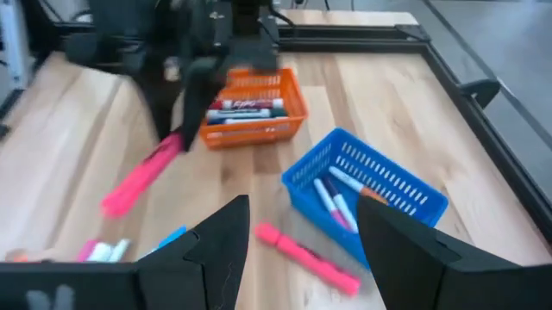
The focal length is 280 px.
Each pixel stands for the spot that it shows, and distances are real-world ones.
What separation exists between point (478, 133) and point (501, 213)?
0.141 meters

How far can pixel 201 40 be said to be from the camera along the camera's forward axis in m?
0.233

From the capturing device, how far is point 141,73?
0.227m

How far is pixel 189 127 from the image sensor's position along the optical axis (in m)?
0.247

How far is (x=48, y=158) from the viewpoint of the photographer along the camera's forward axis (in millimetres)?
370

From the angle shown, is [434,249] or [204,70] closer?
[434,249]

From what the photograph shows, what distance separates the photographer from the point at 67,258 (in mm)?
296

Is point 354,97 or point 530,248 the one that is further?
point 354,97

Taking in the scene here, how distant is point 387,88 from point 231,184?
1.104ft

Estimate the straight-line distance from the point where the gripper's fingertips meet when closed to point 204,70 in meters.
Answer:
0.161

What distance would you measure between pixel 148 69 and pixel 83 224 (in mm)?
210

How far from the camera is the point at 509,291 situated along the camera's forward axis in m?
0.044

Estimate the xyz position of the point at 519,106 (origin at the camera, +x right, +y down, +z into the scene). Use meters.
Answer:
(1.651, -0.344, 1.879)

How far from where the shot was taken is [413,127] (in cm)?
44.8

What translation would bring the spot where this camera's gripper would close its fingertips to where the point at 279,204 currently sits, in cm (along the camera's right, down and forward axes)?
(-0.7, 4.1, 24.2)

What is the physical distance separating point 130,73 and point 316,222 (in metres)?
0.243

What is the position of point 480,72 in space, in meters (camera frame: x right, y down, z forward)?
(1.540, -0.635, 2.086)

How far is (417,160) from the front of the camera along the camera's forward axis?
407 millimetres

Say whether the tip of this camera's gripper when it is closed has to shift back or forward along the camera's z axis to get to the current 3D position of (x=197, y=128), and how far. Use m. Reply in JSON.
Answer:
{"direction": "forward", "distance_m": 0.147}

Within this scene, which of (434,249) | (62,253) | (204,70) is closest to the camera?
(434,249)

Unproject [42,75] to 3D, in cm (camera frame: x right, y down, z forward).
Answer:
(-39.8, -13.9, 47.1)

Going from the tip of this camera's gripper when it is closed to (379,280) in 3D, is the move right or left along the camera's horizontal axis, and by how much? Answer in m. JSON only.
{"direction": "right", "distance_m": 0.022}

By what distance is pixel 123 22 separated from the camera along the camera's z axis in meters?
0.185

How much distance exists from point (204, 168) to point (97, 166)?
14.2cm

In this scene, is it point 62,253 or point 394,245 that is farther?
point 62,253

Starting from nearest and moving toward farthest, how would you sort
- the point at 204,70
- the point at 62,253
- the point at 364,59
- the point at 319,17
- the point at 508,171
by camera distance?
the point at 204,70, the point at 62,253, the point at 508,171, the point at 364,59, the point at 319,17

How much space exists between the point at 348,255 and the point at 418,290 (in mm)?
266
